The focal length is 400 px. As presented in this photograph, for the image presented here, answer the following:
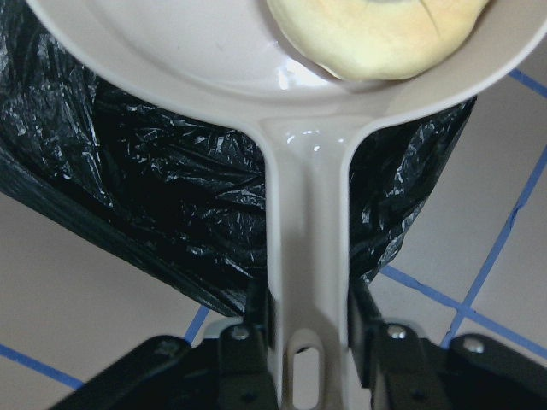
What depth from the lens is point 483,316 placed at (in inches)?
16.27

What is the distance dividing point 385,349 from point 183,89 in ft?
0.448

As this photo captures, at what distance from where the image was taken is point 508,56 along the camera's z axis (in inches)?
5.84

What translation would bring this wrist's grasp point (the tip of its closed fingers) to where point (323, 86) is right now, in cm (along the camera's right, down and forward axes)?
(1.0, -9.7, 3.8)

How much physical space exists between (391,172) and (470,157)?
0.567 feet

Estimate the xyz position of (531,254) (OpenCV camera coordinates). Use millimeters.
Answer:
(263, 53, 418)

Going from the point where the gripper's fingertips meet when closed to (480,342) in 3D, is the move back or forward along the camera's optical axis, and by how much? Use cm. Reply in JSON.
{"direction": "back", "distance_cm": 5.5}

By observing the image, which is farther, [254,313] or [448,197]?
[448,197]

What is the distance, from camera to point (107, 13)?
0.574 ft

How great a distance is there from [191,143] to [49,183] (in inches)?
3.68

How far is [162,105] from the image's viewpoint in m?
0.150

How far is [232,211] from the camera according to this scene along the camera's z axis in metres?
0.283

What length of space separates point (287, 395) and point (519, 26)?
168 mm

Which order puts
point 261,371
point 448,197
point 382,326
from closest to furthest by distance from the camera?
point 261,371
point 382,326
point 448,197

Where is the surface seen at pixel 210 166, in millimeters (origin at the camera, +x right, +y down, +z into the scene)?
(-49, -26, 280)

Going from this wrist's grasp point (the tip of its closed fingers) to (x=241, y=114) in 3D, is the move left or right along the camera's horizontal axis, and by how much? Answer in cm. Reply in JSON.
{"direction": "left", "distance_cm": 2.7}

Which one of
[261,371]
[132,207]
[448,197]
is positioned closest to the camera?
[261,371]

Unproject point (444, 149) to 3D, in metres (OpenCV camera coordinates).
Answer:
(0.119, -0.040, 0.291)

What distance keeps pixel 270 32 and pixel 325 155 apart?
8.0 centimetres

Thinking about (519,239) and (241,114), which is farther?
(519,239)

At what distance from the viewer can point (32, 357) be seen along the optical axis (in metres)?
0.369

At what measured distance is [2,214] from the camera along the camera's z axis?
362 millimetres

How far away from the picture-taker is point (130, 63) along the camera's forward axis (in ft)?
0.562

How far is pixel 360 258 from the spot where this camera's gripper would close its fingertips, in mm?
136

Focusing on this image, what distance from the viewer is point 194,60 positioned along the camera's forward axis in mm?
189

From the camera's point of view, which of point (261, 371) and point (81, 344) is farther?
point (81, 344)

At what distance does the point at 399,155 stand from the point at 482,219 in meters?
0.186
